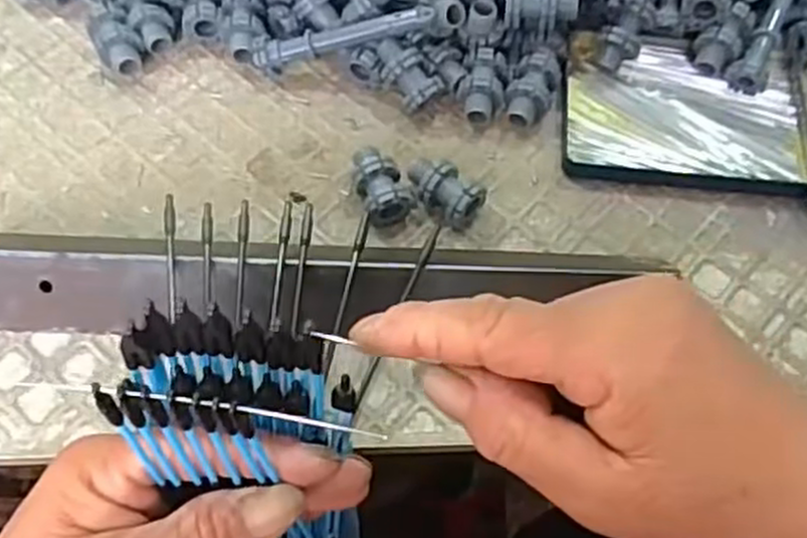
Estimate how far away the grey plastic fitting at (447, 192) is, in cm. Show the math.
Endpoints: (409, 167), (476, 218)
Real span ≈ 4.1 cm
Span in pixels = √((476 − 409)² + (218 − 167)²) = 84 px
Focal length ≈ 800 px
Depth = focal length × real span / span in pixels = 800 × 4.1 / 84 = 39.0 cm
